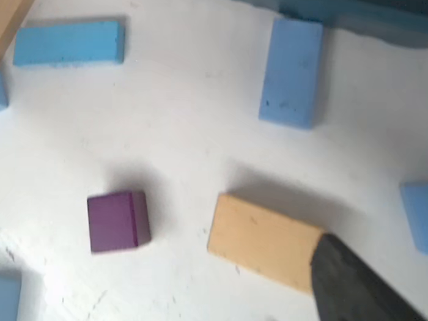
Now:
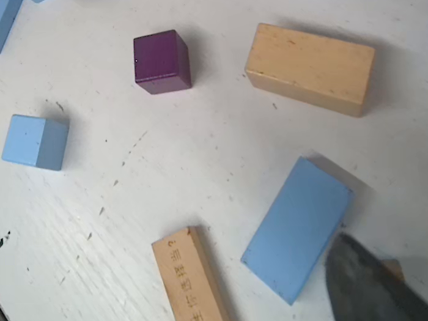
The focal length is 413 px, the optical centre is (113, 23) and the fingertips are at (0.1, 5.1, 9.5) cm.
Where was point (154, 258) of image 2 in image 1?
out of view
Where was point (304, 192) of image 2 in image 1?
out of view
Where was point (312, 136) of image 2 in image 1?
[277, 308]
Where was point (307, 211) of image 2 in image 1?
out of view
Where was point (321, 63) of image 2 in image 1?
[282, 248]
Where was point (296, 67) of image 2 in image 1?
[257, 250]
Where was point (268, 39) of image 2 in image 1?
[229, 214]
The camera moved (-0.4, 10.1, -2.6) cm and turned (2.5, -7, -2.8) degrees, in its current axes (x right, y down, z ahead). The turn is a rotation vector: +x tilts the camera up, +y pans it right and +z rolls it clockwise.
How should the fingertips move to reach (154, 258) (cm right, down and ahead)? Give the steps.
In image 1: out of view, so can't triangulate
Depth by eye: about 23.2 cm
Right of the camera: about 2.3 cm
Down from the camera: about 12.4 cm
From the fingertips = (right, down, depth) - fingertips = (2.3, 12.4, 23.2) - (0.1, 5.1, 9.5) = (2.2, 7.3, 13.7) cm
If I closed now, would that point be between the fingertips? no
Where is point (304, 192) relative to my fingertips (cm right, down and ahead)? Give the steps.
In image 1: out of view, so can't triangulate
Depth by eye: about 21.3 cm
Right of the camera: about 9.9 cm
Down from the camera: about 8.1 cm
From the fingertips = (right, down, depth) - fingertips = (9.9, 8.1, 21.3) - (0.1, 5.1, 9.5) = (9.8, 3.0, 11.8) cm
If I closed now, would that point be between the fingertips? no
